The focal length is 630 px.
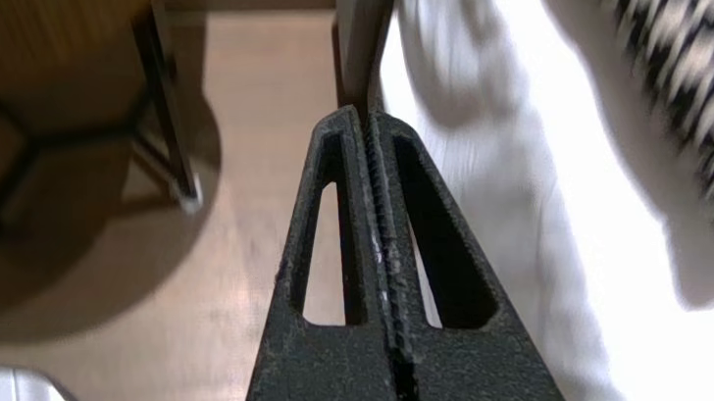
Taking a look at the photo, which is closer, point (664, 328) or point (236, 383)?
point (664, 328)

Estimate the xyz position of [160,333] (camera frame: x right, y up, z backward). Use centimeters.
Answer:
(-26.2, -17.6, -82.3)

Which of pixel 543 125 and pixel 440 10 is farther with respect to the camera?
pixel 440 10

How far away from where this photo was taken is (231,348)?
0.83 metres

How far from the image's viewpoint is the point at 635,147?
1.028 feet

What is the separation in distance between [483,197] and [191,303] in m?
0.55

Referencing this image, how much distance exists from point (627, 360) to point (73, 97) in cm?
91.5

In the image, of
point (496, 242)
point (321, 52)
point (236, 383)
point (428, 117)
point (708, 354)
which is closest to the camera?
point (708, 354)

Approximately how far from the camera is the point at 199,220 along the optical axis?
2.966 ft

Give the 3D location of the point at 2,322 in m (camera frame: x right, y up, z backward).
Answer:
(-0.470, -0.162, -0.799)

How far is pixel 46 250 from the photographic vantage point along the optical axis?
2.794 ft

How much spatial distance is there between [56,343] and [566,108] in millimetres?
720

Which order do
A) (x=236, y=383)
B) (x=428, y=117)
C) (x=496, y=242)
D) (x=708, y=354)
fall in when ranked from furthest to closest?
(x=236, y=383) > (x=428, y=117) > (x=496, y=242) > (x=708, y=354)

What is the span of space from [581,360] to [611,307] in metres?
0.03

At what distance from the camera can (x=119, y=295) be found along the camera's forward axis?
83.8 centimetres

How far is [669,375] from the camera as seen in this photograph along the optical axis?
289mm

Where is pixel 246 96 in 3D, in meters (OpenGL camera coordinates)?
(-0.185, 0.171, -1.017)

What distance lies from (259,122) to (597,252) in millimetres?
749

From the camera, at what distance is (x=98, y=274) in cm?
84.6

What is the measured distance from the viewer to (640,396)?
29.0cm

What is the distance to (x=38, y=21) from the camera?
41.6 cm

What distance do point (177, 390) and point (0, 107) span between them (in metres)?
0.51
